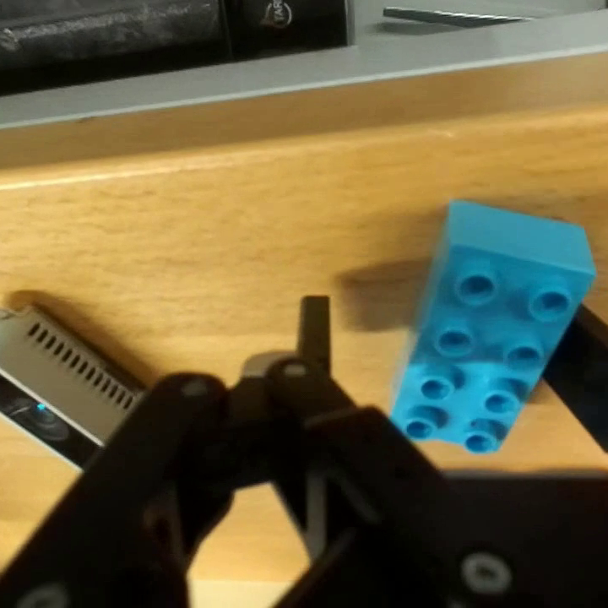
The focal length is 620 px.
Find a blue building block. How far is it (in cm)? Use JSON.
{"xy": [505, 313], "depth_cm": 14.7}
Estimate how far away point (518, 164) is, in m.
0.147
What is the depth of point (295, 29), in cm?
26.8
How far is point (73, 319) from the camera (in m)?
0.199
